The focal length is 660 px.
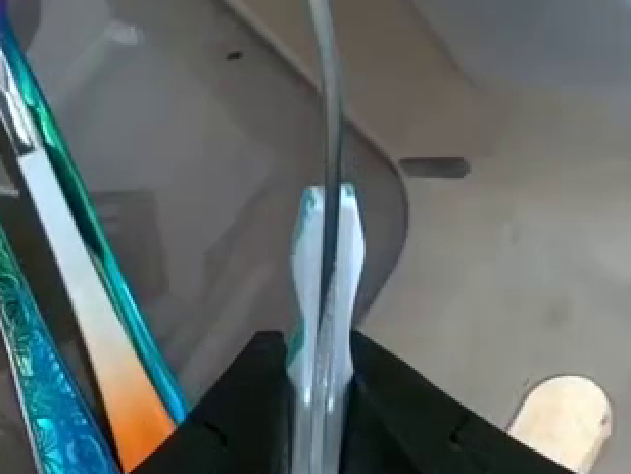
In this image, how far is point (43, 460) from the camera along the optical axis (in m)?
0.135

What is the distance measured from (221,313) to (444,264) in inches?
2.90

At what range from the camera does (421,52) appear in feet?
0.592

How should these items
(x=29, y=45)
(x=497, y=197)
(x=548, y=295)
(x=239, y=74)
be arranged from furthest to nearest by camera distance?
(x=548, y=295) > (x=497, y=197) > (x=239, y=74) > (x=29, y=45)

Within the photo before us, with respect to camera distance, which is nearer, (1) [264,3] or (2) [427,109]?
(1) [264,3]

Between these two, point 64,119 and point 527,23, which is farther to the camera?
point 527,23

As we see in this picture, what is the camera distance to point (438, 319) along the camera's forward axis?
0.666 feet

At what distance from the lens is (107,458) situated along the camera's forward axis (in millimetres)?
140

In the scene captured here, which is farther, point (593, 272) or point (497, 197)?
point (593, 272)

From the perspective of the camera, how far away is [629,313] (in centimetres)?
25.7

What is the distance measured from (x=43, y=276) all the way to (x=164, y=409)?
0.040 m

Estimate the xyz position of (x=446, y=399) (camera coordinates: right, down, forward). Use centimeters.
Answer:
(1.5, 1.9, 8.1)

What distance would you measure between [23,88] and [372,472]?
9.1 centimetres

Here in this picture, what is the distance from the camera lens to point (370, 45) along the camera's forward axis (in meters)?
0.170

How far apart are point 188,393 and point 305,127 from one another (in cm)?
7.0

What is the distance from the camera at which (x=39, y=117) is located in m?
0.120

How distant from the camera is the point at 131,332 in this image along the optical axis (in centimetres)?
13.9

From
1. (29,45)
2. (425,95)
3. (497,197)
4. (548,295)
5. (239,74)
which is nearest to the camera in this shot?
(29,45)

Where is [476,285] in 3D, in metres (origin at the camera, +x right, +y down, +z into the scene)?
(0.049, 0.015, 0.209)

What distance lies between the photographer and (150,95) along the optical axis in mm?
139

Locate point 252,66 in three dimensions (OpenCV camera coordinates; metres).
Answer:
(-0.015, -0.039, 0.151)

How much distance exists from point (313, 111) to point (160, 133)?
0.040 m

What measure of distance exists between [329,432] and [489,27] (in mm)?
142
